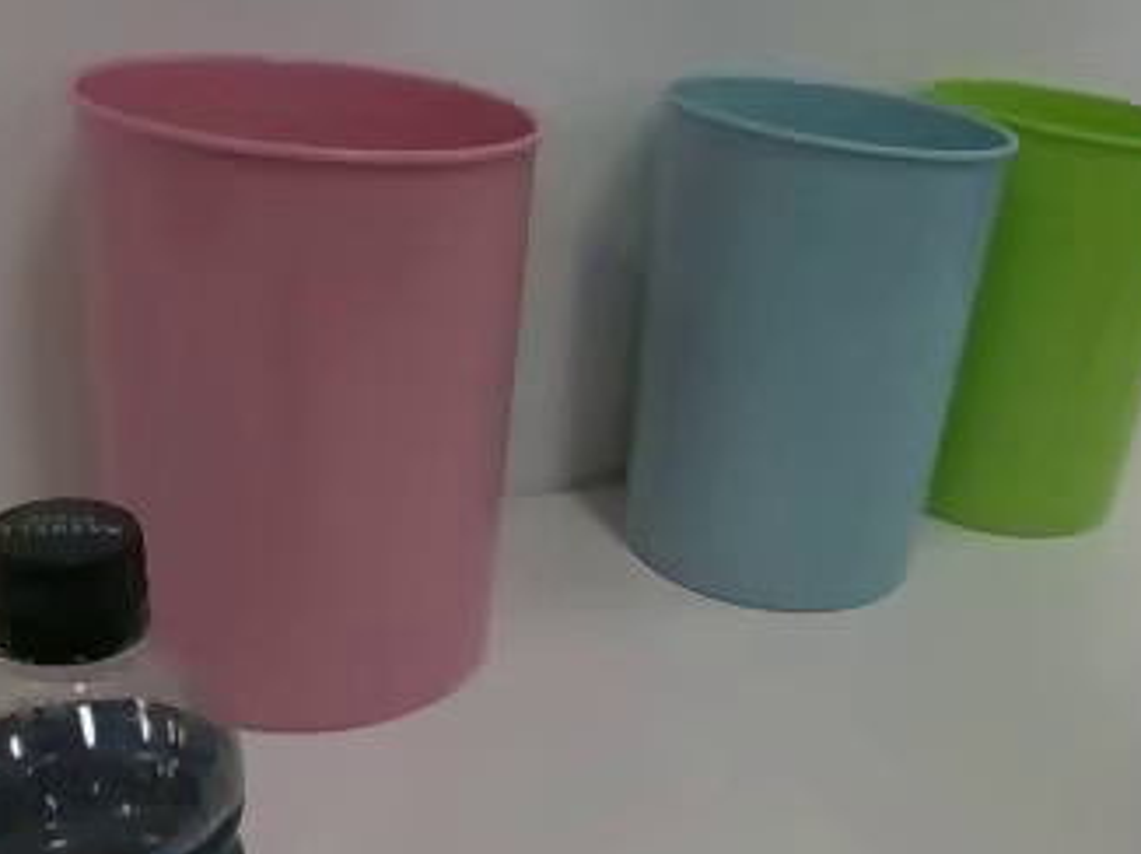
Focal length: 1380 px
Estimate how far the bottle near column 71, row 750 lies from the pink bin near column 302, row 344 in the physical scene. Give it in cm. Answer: 20.2
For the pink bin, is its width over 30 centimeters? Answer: Nope.
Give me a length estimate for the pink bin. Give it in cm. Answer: 26.3
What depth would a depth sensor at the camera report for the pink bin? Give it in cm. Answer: 45.1
